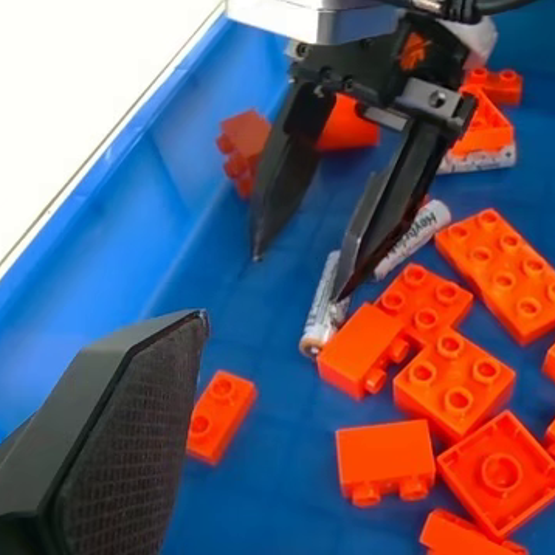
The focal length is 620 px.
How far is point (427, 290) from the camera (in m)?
0.234
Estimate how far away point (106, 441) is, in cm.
6.5
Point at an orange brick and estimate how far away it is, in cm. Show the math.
Location: (228, 397)
Edge pixels: (195, 456), (238, 377)
Span in the image = √((238 - 195)² + (456 - 377)²) = 90 px
Real span ≈ 3.0 cm
Depth = focal length × real span / span in the image = 620 × 3.0 / 90 = 20.7 cm
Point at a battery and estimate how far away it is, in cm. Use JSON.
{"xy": [431, 219], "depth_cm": 25.0}
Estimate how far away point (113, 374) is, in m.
0.071
